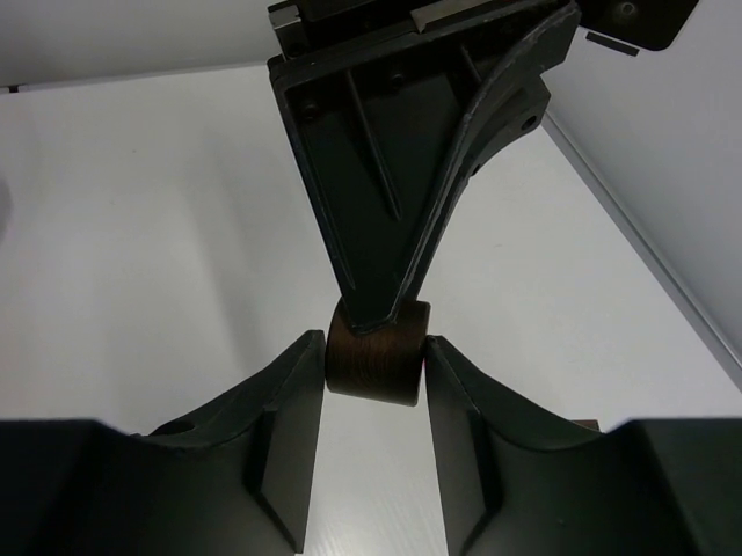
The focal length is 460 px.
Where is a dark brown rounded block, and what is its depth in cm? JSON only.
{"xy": [377, 365], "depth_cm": 13.8}
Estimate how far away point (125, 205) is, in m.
0.447
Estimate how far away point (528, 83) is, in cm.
17.4
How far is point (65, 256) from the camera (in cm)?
40.9
